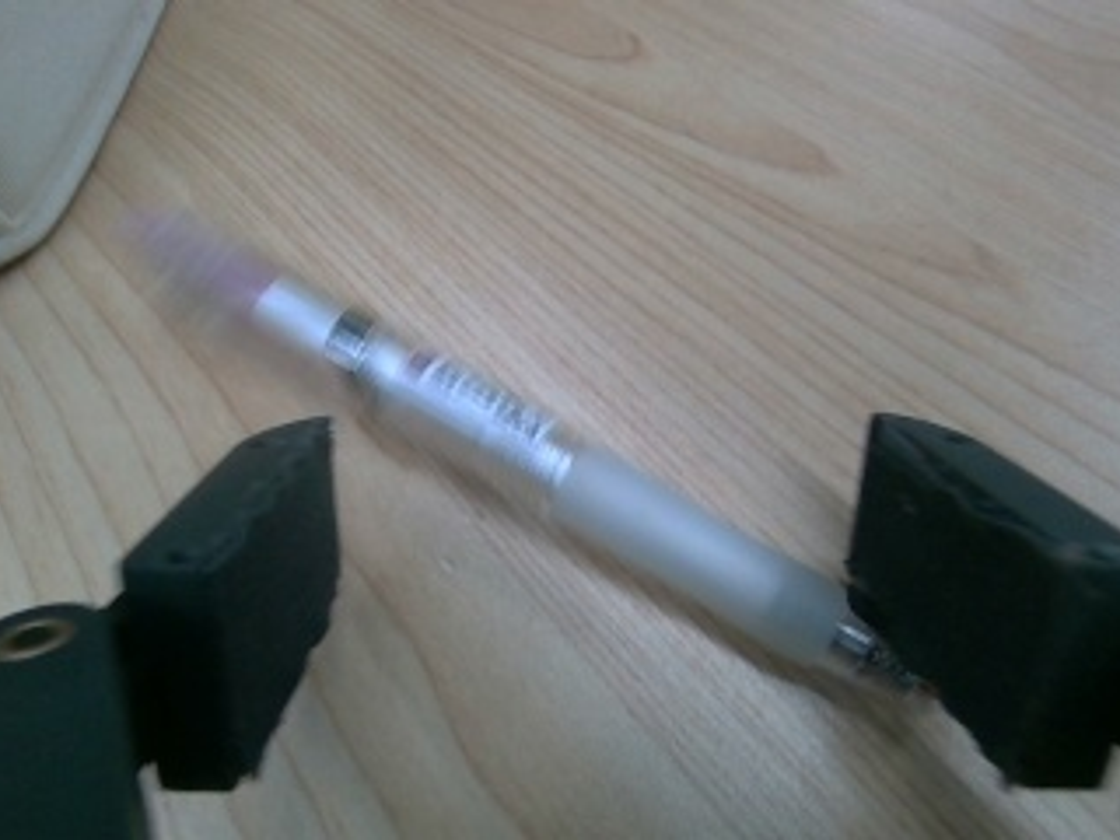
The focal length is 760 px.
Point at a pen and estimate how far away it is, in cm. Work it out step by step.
Pixel: (428, 397)
Edge pixels: (507, 495), (551, 419)
Size in the image = sqrt((551 - 507)^2 + (495 - 419)^2) = 88 px
Real size: about 1.3 cm
Depth = focal length * real size / size in the image = 760 * 1.3 / 88 = 11.2 cm
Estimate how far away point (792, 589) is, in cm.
9.7
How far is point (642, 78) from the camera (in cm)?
15.9
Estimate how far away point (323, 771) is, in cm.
9.7
